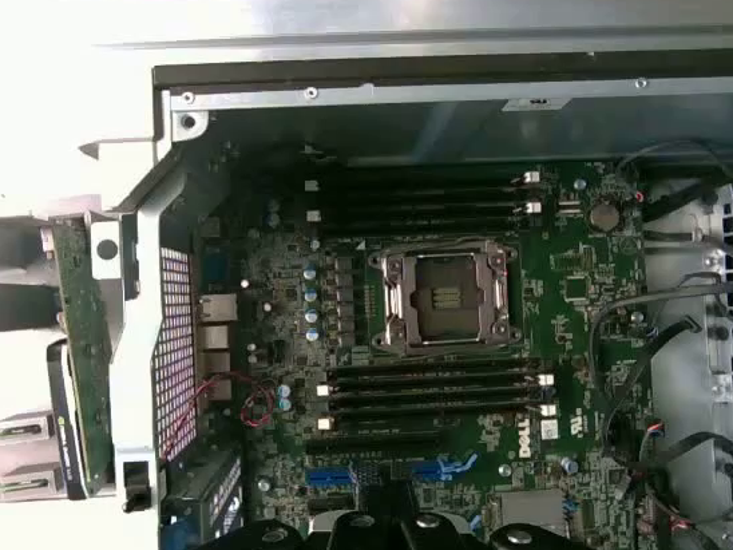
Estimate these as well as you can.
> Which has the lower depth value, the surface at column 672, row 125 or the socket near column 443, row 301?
Closer: the surface at column 672, row 125
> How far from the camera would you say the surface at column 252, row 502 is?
Around 35.4 cm.
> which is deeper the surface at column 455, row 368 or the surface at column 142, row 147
The surface at column 455, row 368 lies farther out.
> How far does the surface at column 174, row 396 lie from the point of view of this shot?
I'd estimate 28.0 cm.
